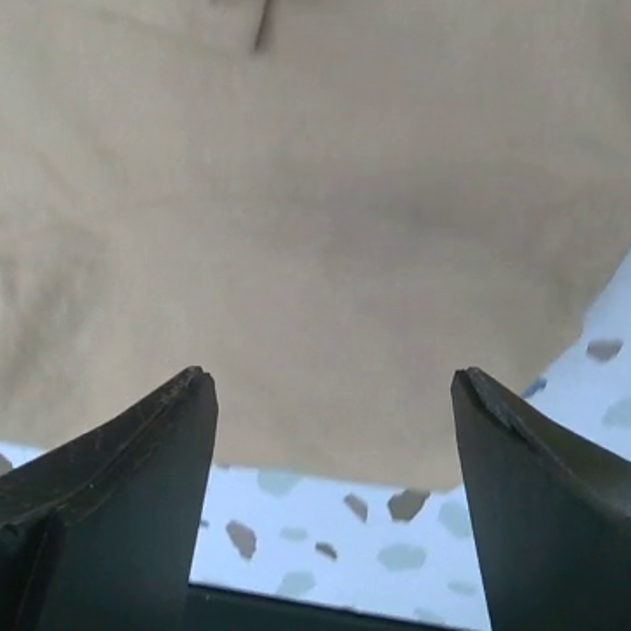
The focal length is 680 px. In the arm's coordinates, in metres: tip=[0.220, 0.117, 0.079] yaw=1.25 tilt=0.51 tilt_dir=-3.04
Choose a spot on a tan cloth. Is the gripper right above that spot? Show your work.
Tan cloth: pixel (30, 101)
Spot straight below the gripper: (384, 266)
Gap right in the image ≈ -0.113 m
Gap up in the image ≈ 0.048 m
Image right, in the arm's axes = (cos(yaw), sin(yaw)) = (cos(1.25), sin(1.25)) = (0.315, 0.949)
Image up, in the arm's axes = (-sin(yaw), cos(yaw)) = (-0.949, 0.315)
Move = gap right · image right + gap up · image up = -0.113 · (0.315, 0.949) + 0.048 · (-0.949, 0.315) = (-0.081, -0.092) m
Goal = tip + move = (0.220, 0.117) + (-0.081, -0.092) = (0.139, 0.025) m
Length of the move = √((-0.081)² + (-0.092)²) = 0.123 m
Lined up (within 0.02 m)? 0.123 ≥ 0.02, so no
